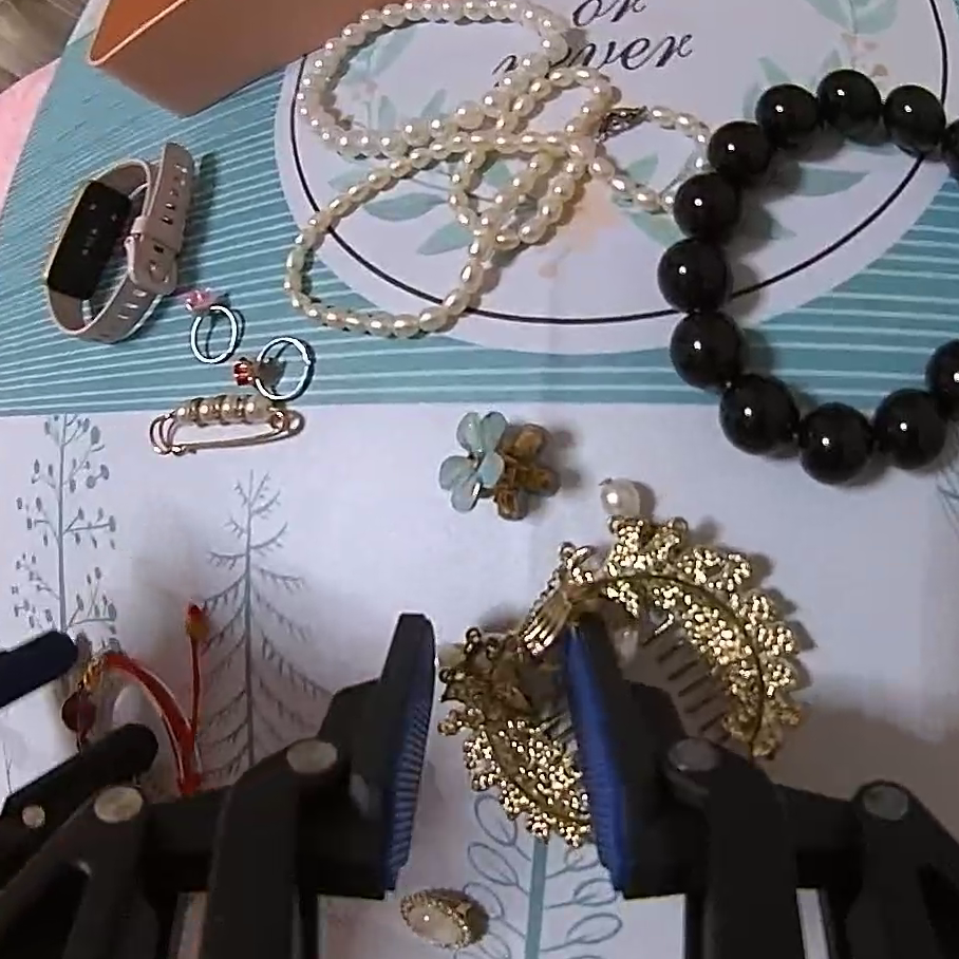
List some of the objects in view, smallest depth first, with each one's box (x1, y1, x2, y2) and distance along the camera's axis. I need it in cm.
- gold hair claw clip: [439, 513, 802, 846], 12.2 cm
- small flower hair clip: [438, 411, 558, 520], 13.4 cm

